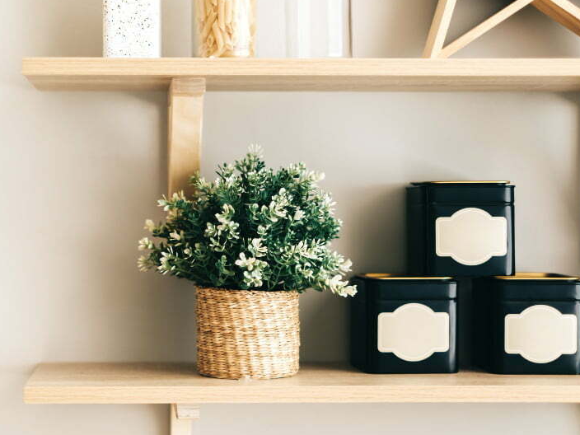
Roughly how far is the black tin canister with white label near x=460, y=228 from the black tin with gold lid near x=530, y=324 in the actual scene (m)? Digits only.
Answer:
0.114
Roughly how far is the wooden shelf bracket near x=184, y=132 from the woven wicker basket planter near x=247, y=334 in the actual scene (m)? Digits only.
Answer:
0.208
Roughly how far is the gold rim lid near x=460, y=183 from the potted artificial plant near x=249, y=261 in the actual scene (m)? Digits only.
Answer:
0.242
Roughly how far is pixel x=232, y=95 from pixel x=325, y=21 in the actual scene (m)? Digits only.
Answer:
0.137
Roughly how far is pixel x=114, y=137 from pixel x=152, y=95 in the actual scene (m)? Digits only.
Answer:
0.058
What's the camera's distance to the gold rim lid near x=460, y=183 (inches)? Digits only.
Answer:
49.1
